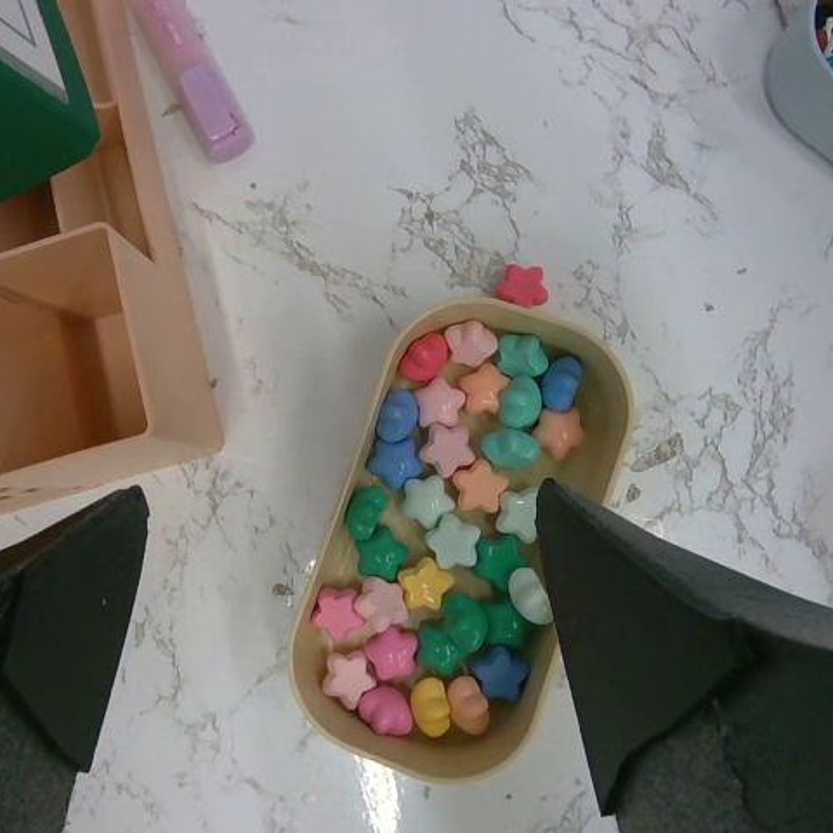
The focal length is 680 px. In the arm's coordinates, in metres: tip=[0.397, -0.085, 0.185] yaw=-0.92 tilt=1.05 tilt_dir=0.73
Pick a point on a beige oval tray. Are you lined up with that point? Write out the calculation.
Beige oval tray: pixel (459, 755)
Going straight down, the gripper lands at: (392, 519)
Gap right in the picture ≈ 0.028 m
Gap up in the picture ≈ -0.095 m
Picture right, in the arm's axes = (cos(yaw), sin(yaw)) = (cos(-0.92), sin(-0.92)) = (0.606, -0.796)
Picture up, in the arm's axes = (-sin(yaw), cos(yaw)) = (0.796, 0.606)
Move = gap right · picture right + gap up · picture up = 0.028 · (0.606, -0.796) + (-0.095) · (0.796, 0.606) = (-0.059, -0.080) m
Goal = tip + move = (0.397, -0.085) + (-0.059, -0.080) = (0.338, -0.165) m
Distance to move = √((-0.059)² + (-0.080)²) = 0.099 m
Lined up (within 0.02 m)? 0.099 ≥ 0.02, so no
